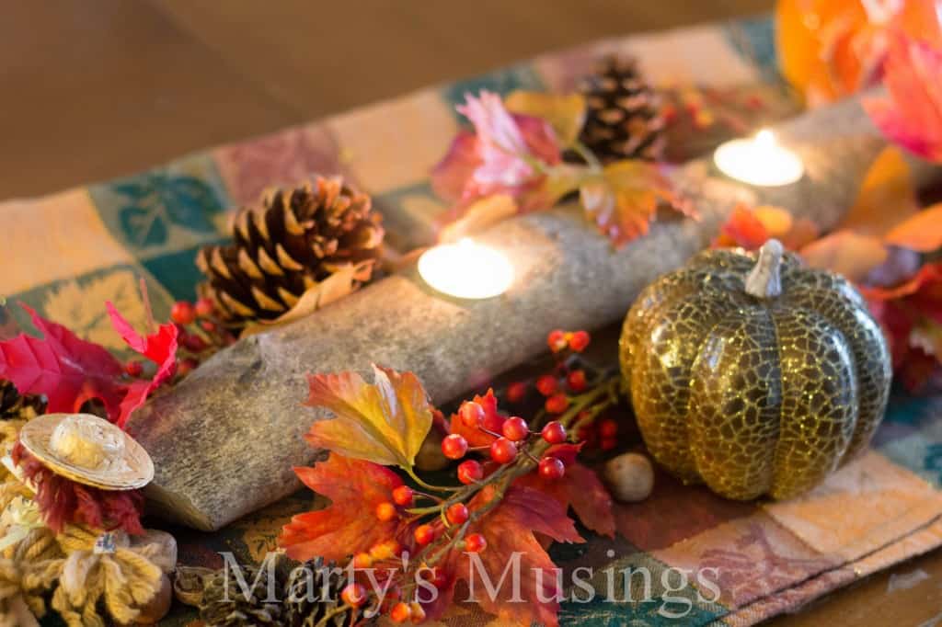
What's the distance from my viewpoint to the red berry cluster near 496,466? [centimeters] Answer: 57.2
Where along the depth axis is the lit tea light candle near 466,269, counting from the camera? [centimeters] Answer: 63.7
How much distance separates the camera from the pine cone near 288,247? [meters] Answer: 0.625
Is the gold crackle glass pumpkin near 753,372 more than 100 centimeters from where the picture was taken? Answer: no
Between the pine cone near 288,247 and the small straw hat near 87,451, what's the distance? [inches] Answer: 5.2
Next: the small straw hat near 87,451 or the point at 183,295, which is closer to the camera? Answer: small straw hat near 87,451
